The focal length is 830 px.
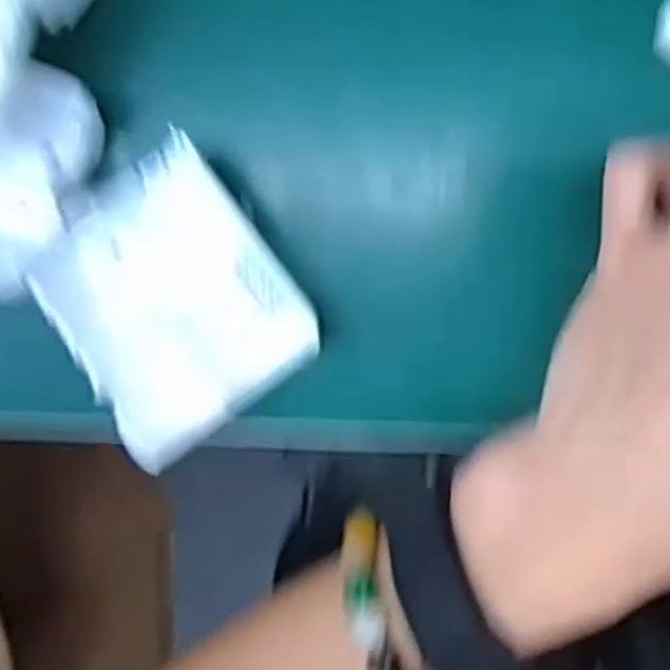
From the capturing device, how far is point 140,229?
0.954 ft

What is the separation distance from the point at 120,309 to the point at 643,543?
0.18m

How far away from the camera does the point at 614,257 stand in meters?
0.24

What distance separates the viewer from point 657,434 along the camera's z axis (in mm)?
218

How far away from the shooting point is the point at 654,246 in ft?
0.76

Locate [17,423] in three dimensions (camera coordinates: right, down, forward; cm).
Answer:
(-13.3, 3.4, 39.6)

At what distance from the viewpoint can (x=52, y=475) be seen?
636 millimetres

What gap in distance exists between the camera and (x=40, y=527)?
0.65 m

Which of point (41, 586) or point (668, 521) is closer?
point (668, 521)

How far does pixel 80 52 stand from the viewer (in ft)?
0.90

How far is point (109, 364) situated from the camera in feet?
0.94

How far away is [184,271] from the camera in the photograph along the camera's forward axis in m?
0.29

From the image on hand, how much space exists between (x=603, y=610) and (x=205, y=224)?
6.71 inches

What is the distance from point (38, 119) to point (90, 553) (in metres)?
0.47

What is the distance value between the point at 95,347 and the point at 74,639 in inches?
18.40

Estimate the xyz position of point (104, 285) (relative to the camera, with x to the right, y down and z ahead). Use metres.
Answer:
(-0.074, -0.018, 0.291)

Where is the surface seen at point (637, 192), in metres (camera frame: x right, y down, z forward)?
(0.090, -0.042, 0.236)

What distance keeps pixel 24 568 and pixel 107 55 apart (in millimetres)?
465

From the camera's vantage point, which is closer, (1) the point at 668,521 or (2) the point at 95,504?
(1) the point at 668,521

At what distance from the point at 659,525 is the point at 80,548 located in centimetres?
53.2
